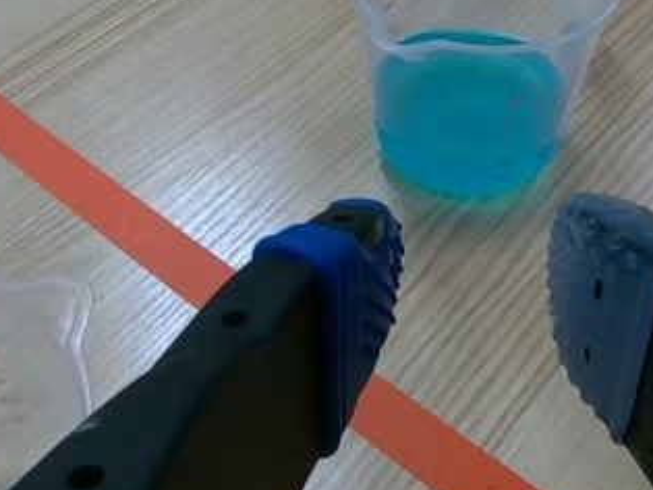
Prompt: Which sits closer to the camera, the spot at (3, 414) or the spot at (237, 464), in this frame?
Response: the spot at (237, 464)

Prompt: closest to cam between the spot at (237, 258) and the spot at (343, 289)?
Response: the spot at (343, 289)

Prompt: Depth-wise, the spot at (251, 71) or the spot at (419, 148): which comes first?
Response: the spot at (419, 148)

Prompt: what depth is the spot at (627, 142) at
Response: ~32.6 cm

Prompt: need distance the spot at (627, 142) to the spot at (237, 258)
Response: ~16.5 cm

